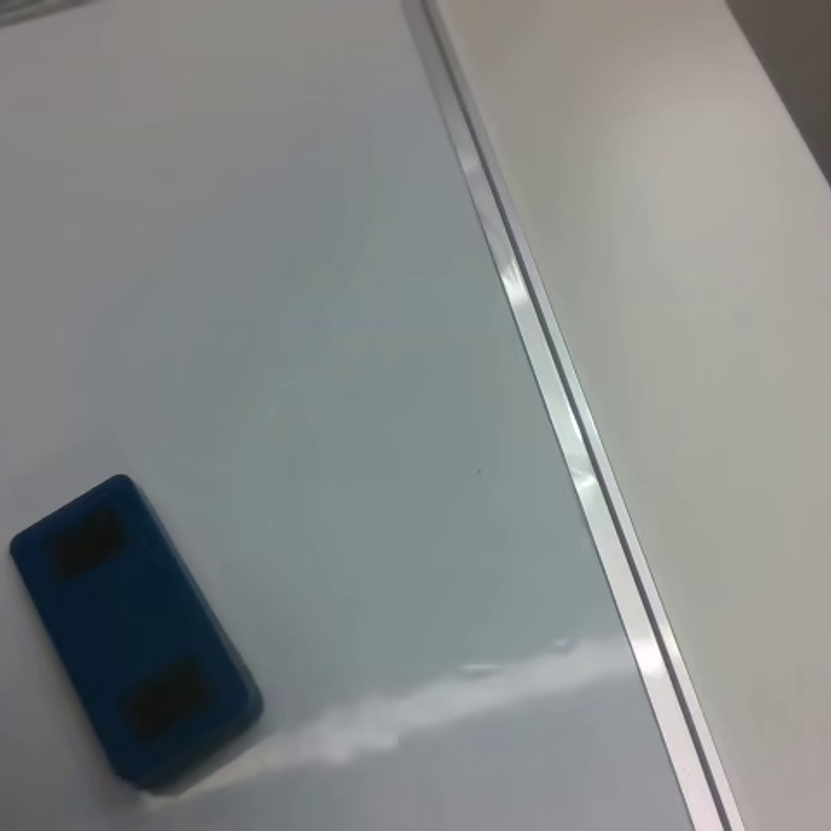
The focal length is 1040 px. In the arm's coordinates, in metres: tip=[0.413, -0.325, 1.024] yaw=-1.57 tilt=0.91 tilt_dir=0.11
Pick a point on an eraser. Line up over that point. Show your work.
Eraser: at (135, 629)
Where the gripper would land: below the picture
Error right in the picture ~ -0.138 m
Error up in the picture ~ 0.095 m
Picture right, in the arm's axes = (cos(yaw), sin(yaw)) = (cos(-1.57), sin(-1.57)) = (0.001, -1.000)
Picture up, in the arm's axes = (-sin(yaw), cos(yaw)) = (1.000, 0.001)
Move = error right * picture right + error up * picture up = -0.138 * (0.001, -1.000) + 0.095 * (1.000, 0.001) = (0.095, 0.138) m
Target = tip + move = (0.413, -0.325) + (0.095, 0.138) = (0.508, -0.187) m
Distance to move = sqrt(0.095**2 + 0.138**2) = 0.168 m
Lined up before the move (within 0.02 m)? 0.168 >= 0.02, so no
